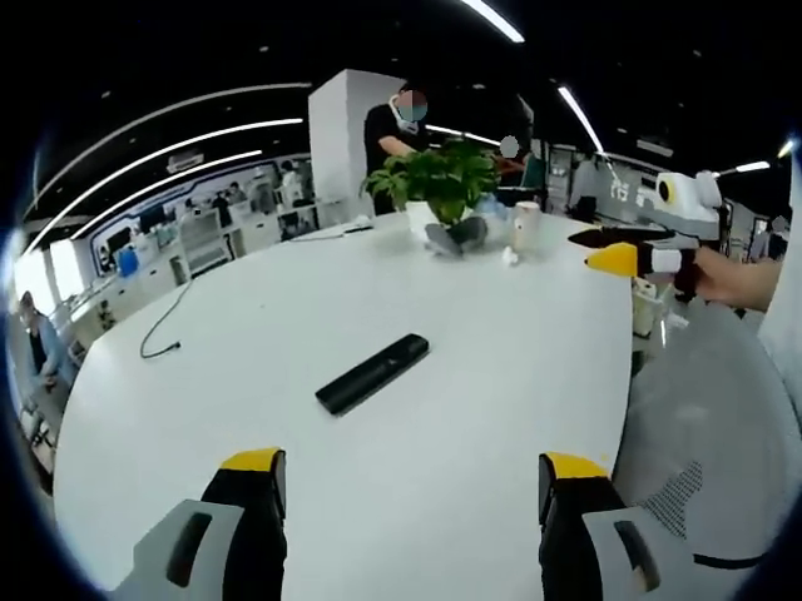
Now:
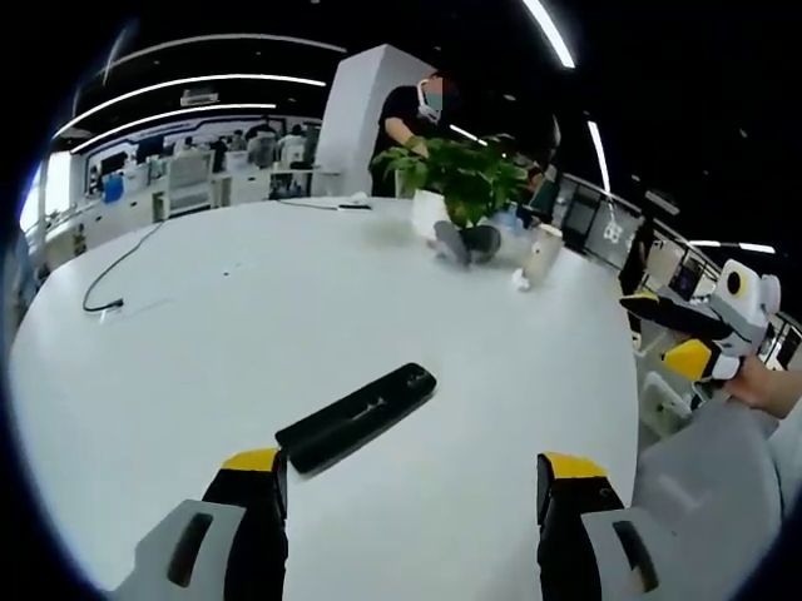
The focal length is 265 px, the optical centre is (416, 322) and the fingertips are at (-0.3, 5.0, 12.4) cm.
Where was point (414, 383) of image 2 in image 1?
[414, 349]
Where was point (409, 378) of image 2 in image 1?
[410, 346]
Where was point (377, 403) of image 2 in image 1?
[389, 363]
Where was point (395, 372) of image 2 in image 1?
[398, 342]
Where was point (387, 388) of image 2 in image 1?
[394, 353]
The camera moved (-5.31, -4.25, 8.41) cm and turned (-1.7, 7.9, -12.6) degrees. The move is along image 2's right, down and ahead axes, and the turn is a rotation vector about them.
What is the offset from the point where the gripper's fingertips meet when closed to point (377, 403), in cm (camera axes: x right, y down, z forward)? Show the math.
Same point in image 1: (389, 363)
Lens distortion: small
Without the rotation = (389, 363) rotated by (1.7, -7.9, 12.6) degrees = (344, 345)
Shift in y = 345 − 403 = -58 px
Pixels from centre = 345 − 322 = 23 px
Depth = (focal length × move down − pixels from centre × move ahead) / shift = (265 × (-4.25) − 23 × 8.41) / (-58) = (-1126.25 − 193.43) / (-58) = -1319.68 / (-58) = 22.8 cm
Right of the camera ≈ -3.4 cm
Down from the camera ≈ 7.2 cm
From the fingertips = (right, down, depth) − fingertips = (-3.4, 7.2, 22.8) − (-0.3, 5.0, 12.4) = (-3.1, 2.2, 10.4) cm
Would closing now pinch that exact spot? no
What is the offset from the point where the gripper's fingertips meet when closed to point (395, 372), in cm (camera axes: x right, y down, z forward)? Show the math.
Same point in image 1: (398, 342)
Lens distortion: small
Without the rotation = (398, 342) rotated by (1.7, -7.9, 12.6) degrees = (358, 326)
Shift in y = 326 − 372 = -46 px
Pixels from centre = 326 − 322 = 4 px
Depth = (focal length × move down − pixels from centre × move ahead) / shift = (265 × (-4.25) − 4 × 8.41) / (-46) = (-1126.25 − 33.64) / (-46) = -1159.89 / (-46) = 25.2 cm
Right of the camera = (x − centre x) × depth / focal length = (395 − 416) × 25.2 / 265 = -2.0 cm
Down from the camera = (y − centre y) × depth / focal length = (372 − 322) × 25.2 / 265 = 4.8 cm
From the fingertips = (right, down, depth) − fingertips = (-2.0, 4.8, 25.2) − (-0.3, 5.0, 12.4) = (-1.7, -0.2, 12.8) cm
Would closing now pinch that exact spot? no
